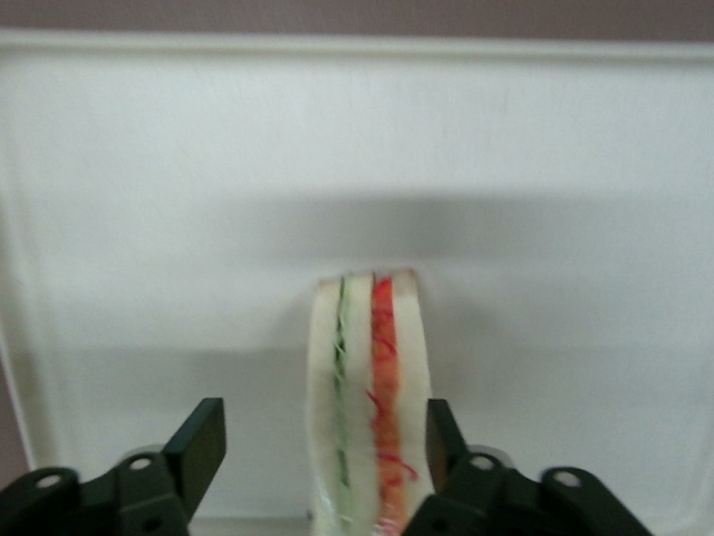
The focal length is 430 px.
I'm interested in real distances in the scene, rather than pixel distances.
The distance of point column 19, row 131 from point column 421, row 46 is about 175mm.
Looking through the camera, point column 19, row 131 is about 185mm away.
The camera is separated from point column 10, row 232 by 197mm.
